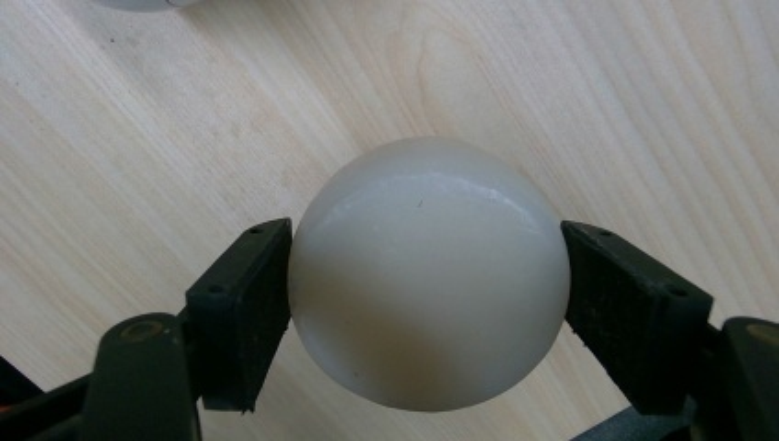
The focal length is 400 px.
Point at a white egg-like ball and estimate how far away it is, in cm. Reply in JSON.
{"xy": [430, 272], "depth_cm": 7.6}
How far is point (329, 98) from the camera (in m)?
0.167
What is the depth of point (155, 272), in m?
0.189
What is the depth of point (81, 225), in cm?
18.1
